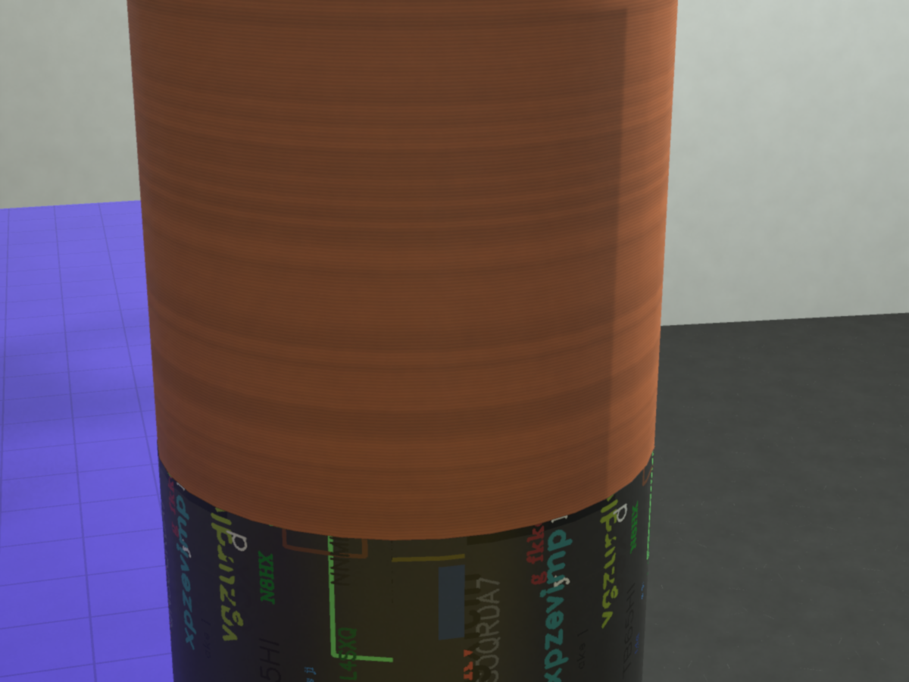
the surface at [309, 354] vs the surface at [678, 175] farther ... The surface at [678, 175]
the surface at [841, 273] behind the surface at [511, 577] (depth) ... 3.06 m
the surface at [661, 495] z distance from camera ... 2.44 m
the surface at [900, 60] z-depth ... 3.15 m
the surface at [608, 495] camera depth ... 0.24 m
